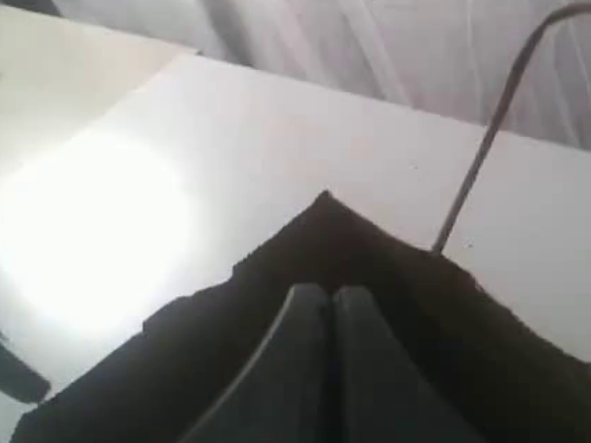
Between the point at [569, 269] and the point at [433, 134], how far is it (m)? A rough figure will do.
0.26 meters.
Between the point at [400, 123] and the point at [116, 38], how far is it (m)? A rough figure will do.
0.97 meters.
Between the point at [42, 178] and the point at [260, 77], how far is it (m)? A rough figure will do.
0.40 meters.
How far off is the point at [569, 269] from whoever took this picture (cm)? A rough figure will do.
55 centimeters.
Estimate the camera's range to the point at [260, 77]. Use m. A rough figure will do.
1.07 meters.
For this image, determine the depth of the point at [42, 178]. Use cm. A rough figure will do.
115 centimeters.
